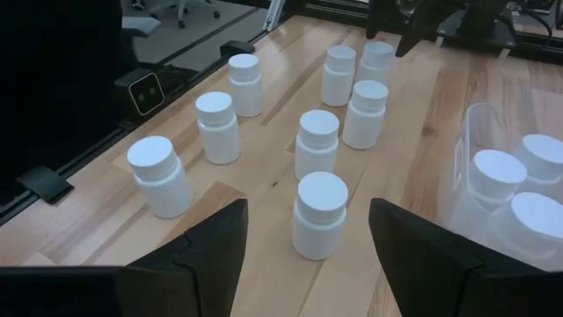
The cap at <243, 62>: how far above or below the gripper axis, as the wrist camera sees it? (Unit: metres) 0.047 up
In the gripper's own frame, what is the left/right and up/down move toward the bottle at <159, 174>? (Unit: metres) 0.108 left, 0.035 down
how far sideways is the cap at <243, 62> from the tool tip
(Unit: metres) 0.056 left
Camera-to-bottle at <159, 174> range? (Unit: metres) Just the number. 0.229
